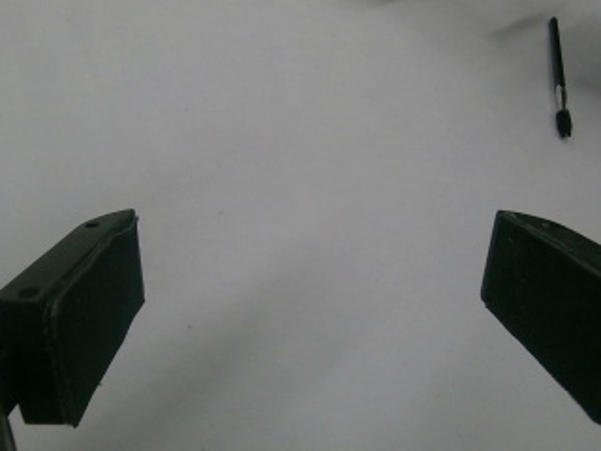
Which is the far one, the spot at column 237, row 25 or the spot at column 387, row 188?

spot at column 237, row 25

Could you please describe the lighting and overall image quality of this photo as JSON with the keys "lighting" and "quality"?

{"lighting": "dim", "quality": "somewhat soft and grainy"}

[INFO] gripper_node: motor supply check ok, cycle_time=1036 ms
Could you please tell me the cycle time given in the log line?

1036 ms

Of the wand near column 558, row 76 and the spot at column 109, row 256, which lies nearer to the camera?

spot at column 109, row 256

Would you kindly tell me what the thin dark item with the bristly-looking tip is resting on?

A plain pale surface

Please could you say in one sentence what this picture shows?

Two dark gripper fingers are held apart over a plain pale surface, with a thin black brush-like item lying near the upper right.

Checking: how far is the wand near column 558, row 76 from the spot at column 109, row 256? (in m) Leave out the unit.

0.354

